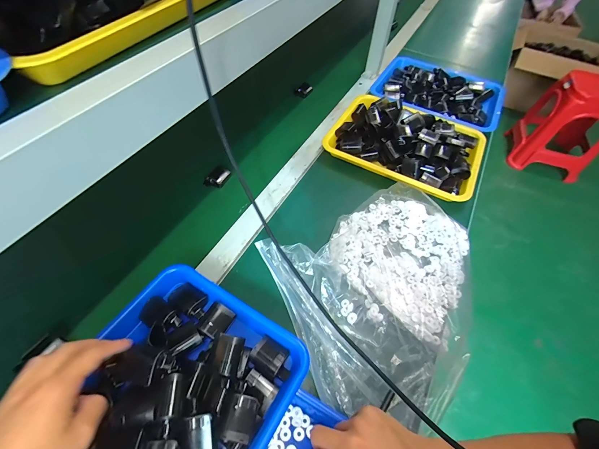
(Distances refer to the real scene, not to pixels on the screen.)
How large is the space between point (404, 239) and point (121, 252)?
2.012 ft

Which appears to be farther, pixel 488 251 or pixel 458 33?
pixel 458 33

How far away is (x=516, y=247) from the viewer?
1.551m

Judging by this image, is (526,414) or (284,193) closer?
(284,193)

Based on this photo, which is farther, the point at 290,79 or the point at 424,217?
the point at 290,79

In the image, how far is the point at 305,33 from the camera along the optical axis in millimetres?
723

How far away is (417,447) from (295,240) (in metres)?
0.349

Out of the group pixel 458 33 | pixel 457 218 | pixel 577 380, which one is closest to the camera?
pixel 457 218

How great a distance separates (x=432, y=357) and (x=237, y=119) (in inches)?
27.35

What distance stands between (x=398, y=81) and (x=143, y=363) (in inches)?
36.41

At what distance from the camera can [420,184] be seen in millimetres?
574

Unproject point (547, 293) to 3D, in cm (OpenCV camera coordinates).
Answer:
(127.5, 35.4, 144.0)

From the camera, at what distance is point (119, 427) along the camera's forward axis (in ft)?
0.952

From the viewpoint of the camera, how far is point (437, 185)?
1.993 ft

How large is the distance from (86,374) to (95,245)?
0.448 meters

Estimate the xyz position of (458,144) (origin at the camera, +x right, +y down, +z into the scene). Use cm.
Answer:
(36.1, -18.2, 63.6)

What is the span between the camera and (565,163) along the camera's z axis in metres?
1.776

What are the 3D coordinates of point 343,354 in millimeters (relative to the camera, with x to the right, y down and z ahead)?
(62, 182, 392)

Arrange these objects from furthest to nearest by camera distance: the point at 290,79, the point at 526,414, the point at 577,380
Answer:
1. the point at 577,380
2. the point at 526,414
3. the point at 290,79

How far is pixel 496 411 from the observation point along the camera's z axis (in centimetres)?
105.2

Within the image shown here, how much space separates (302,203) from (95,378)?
0.419 m

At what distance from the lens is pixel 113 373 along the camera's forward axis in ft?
1.058

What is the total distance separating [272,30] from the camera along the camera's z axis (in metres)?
0.418
